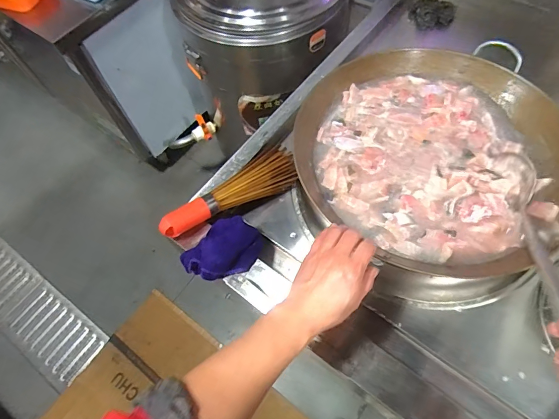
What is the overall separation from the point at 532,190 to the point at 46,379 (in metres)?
1.665

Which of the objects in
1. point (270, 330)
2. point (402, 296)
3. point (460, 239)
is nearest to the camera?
point (270, 330)

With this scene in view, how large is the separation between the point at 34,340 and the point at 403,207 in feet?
5.086

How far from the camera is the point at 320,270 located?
44.8 cm

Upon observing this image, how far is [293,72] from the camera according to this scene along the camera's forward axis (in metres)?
1.175

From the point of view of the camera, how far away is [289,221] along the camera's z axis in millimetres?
805

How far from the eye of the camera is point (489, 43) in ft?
2.448

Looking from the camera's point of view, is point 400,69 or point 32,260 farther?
point 32,260

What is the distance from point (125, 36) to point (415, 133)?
1.052 metres

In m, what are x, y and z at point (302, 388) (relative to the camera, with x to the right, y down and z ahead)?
(0.086, 0.666, 1.370)

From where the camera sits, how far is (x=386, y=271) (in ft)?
2.293

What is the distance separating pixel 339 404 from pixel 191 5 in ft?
4.615

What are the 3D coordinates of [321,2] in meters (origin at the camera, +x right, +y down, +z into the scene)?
(0.121, -0.598, 1.064)

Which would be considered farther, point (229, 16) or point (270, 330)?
point (229, 16)

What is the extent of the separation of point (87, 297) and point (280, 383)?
2.836ft

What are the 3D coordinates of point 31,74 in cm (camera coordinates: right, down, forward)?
(-132.1, -71.8, 196.1)

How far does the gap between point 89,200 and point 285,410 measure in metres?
1.215

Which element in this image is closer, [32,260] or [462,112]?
[462,112]

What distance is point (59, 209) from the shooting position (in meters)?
1.648

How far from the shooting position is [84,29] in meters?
1.122

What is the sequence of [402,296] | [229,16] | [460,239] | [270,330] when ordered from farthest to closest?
[229,16] → [402,296] → [460,239] → [270,330]

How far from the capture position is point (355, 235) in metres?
0.481

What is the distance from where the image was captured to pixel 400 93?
76.6 centimetres
